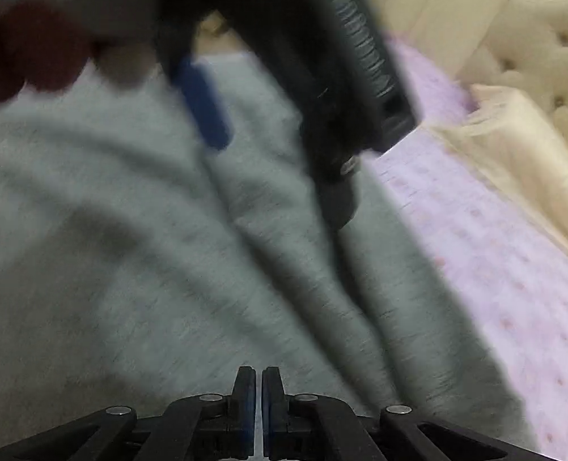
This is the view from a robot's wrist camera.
> Checking: how far is the spot at (477, 261) from my camera right now, in inches? Roughly is fine.
About 14 inches
> Estimate, in the real 3D scene, the distance from the spot at (464, 124) to the spot at (477, 261). I need it in inches. Roughly is fine.
About 19 inches
> Under 36 inches from the camera, the spot at (502, 231)? Return a boolean.
True
